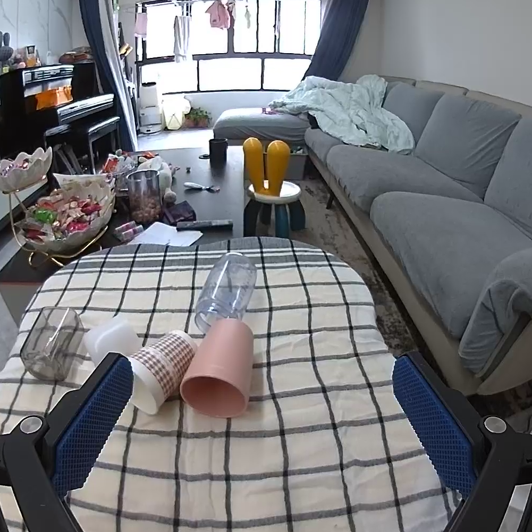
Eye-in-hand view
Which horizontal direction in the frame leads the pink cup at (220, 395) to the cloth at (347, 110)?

Right

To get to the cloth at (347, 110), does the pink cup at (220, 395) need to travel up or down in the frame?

Up

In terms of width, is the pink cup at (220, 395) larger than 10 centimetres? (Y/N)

N

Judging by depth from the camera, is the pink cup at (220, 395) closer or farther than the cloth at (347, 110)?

Closer

